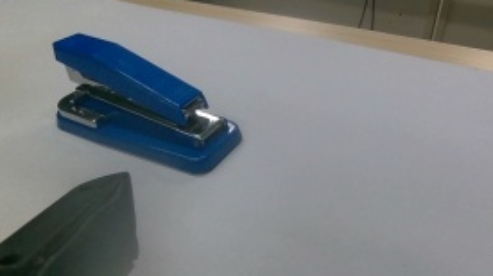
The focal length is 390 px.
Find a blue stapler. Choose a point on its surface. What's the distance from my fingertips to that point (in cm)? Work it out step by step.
Where the fingertips would meet: at (311, 183), depth: about 11.2 cm
Blue stapler: at (131, 108), depth: about 25.3 cm
Ahead = object depth - fingertip depth = 25.3 - 11.2 = 14.1 cm
Right of the fingertips: about -10.6 cm
Down from the fingertips: about -4.1 cm
Total distance = sqrt(ahead^2 + right^2 + down^2) = sqrt(14.1^2 + (-10.6)^2 + (-4.1)^2) = 18.1 cm
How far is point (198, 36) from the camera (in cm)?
40.9
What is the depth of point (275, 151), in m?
0.254
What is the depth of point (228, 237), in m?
0.199
